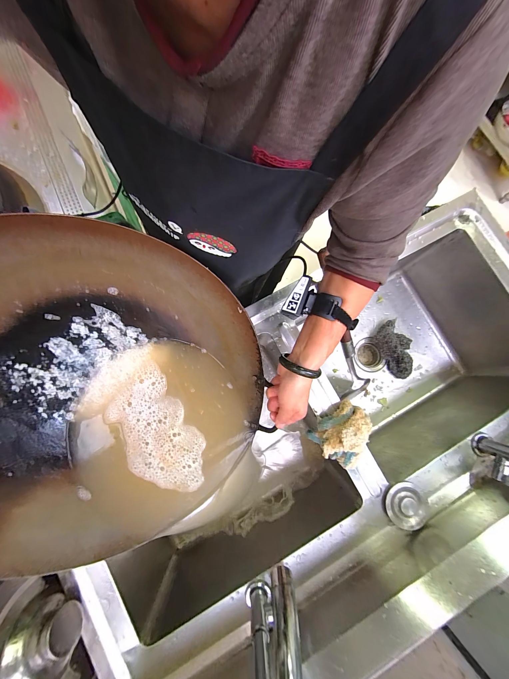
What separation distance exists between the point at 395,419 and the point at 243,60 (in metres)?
0.896

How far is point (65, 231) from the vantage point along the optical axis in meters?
0.269

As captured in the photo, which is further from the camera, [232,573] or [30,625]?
[232,573]

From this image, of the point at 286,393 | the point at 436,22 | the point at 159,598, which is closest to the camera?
the point at 436,22

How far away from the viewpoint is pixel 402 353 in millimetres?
760

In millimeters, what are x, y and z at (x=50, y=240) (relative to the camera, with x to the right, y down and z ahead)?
(-238, -116, 274)

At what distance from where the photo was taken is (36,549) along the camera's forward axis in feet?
1.134

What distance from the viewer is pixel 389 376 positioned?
30.77 inches

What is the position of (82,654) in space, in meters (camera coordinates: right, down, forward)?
(-0.309, 0.564, 0.422)

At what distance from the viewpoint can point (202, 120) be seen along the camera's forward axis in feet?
0.612

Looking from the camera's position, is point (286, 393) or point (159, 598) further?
point (159, 598)

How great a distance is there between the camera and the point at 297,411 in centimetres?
36.0

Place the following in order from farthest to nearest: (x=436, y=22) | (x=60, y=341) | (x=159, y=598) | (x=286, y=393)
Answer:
(x=159, y=598), (x=60, y=341), (x=286, y=393), (x=436, y=22)

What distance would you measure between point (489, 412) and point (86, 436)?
912mm

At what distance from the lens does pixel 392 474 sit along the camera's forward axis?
0.509 metres

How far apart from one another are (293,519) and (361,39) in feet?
2.630

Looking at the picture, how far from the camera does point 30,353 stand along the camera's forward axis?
36.8 centimetres

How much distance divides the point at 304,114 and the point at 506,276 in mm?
715

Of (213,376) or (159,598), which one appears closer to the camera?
(213,376)

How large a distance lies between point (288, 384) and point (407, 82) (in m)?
0.303

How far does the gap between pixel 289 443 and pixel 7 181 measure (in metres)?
0.976

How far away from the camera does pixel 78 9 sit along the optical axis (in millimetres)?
138

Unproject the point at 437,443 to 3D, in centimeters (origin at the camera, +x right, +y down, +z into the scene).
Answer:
(45.0, 25.5, 57.8)
